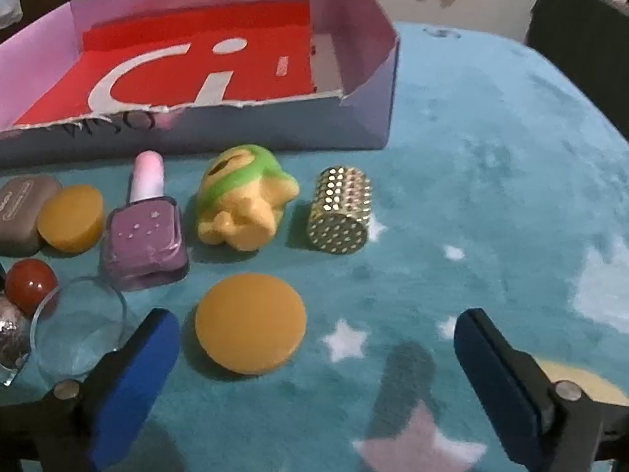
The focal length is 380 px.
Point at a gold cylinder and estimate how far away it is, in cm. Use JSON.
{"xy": [340, 211], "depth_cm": 14.6}
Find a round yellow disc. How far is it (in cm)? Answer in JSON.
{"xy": [251, 316], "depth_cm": 12.1}
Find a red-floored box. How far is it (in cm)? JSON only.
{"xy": [285, 59], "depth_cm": 29.7}
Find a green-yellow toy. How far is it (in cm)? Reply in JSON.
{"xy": [245, 189], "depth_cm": 14.3}
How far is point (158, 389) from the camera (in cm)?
9.0
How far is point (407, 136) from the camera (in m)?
0.22
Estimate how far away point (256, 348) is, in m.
0.11
